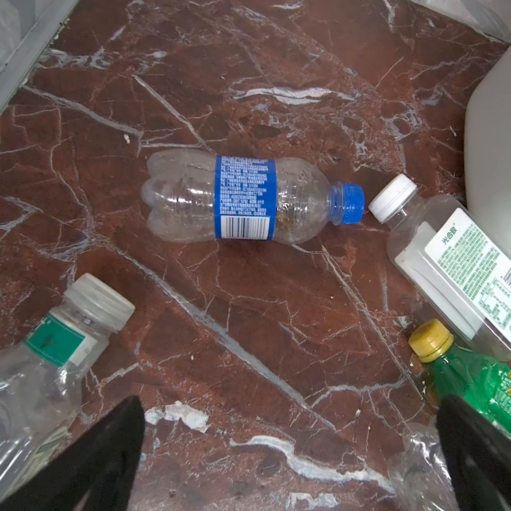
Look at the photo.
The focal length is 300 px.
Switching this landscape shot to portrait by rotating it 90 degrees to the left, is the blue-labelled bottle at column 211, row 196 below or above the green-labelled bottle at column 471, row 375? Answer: below
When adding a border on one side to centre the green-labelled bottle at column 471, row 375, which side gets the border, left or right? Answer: right
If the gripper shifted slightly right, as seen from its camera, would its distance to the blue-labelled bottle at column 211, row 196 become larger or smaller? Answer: larger
